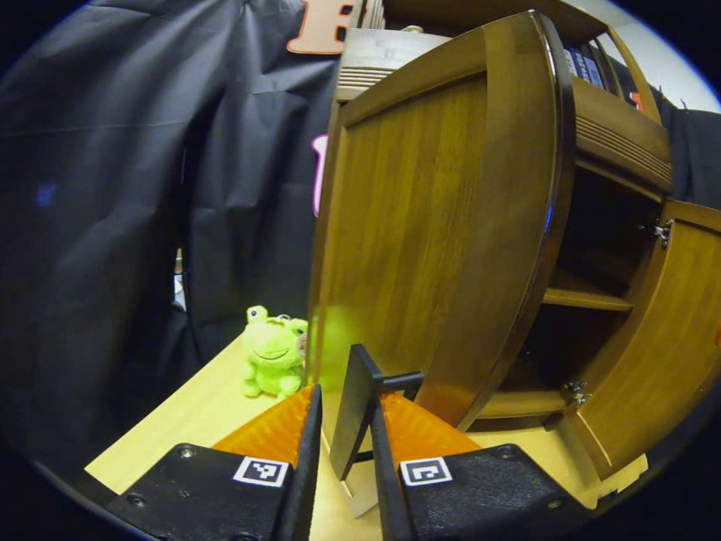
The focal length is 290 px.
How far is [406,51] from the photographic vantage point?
150 millimetres

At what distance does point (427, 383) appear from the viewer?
4.43 inches

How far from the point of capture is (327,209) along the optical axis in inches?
8.32

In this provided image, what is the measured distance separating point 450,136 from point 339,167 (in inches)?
4.59

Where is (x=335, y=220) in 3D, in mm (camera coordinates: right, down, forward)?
(-19, -43, 211)

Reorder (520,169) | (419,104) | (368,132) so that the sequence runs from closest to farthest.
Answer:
1. (520,169)
2. (419,104)
3. (368,132)

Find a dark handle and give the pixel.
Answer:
(356, 398)

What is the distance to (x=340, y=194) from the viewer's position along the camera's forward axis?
20.4cm

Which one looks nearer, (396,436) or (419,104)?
(396,436)

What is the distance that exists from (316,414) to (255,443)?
3.0 cm

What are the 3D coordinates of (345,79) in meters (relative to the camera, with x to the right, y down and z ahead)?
(-0.009, -0.161, 0.163)

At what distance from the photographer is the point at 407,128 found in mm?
125

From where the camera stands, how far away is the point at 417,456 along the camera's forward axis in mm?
68

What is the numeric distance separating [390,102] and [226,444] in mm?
191

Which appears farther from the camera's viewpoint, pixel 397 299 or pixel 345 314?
pixel 345 314

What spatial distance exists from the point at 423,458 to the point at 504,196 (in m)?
0.095

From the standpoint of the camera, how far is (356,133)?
0.581ft

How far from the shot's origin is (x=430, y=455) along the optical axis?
0.068 metres
